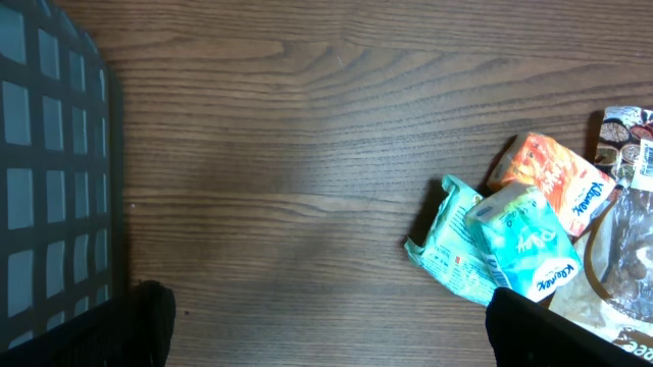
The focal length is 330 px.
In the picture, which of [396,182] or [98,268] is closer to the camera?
[98,268]

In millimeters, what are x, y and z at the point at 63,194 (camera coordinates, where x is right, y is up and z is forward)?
(-137, -5, 170)

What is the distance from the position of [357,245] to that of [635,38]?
0.295 m

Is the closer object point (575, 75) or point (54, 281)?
point (54, 281)

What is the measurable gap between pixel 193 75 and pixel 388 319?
253 millimetres

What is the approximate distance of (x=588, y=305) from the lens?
0.827 feet

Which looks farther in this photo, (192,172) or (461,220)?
(192,172)

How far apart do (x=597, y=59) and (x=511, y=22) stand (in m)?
0.081

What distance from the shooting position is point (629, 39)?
0.280 metres

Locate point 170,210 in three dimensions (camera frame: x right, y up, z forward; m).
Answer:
(-0.125, -0.021, 0.263)

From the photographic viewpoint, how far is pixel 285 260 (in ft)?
0.877

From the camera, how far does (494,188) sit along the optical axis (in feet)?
0.872

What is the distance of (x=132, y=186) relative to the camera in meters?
0.262

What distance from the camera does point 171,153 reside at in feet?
0.862

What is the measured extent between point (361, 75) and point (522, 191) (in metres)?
0.147

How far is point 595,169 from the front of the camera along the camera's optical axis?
248mm

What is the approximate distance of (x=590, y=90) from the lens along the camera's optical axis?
10.97 inches
